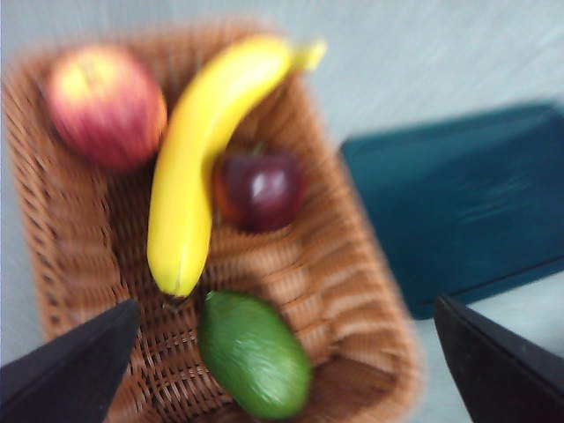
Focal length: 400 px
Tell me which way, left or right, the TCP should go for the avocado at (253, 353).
The answer is left.
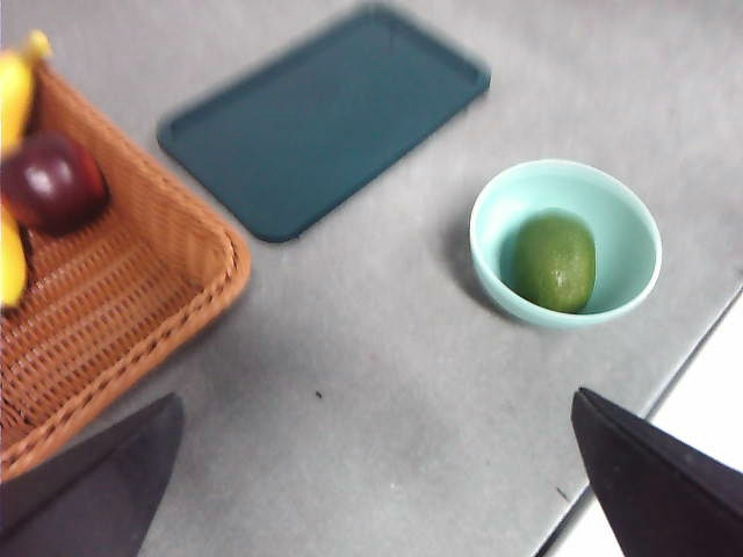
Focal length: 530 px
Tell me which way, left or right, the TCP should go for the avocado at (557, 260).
The answer is right.
